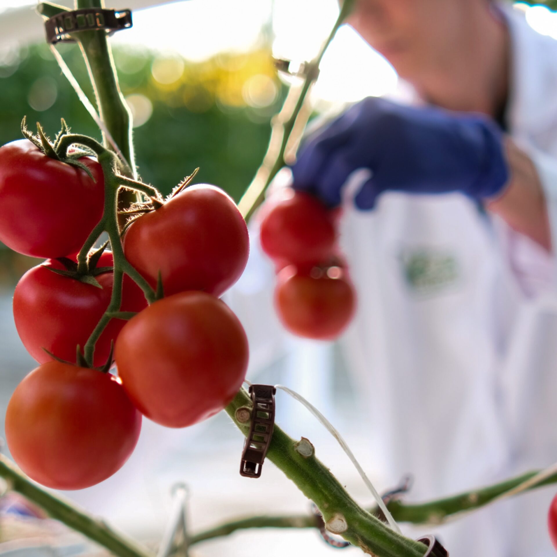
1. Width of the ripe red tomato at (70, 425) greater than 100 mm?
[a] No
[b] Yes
[a] No
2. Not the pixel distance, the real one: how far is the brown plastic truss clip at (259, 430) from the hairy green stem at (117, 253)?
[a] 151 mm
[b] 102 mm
[b] 102 mm
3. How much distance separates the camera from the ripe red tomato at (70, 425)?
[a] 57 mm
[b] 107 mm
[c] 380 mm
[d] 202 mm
[c] 380 mm
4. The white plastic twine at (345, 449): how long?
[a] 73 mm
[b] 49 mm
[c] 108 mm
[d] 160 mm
[c] 108 mm
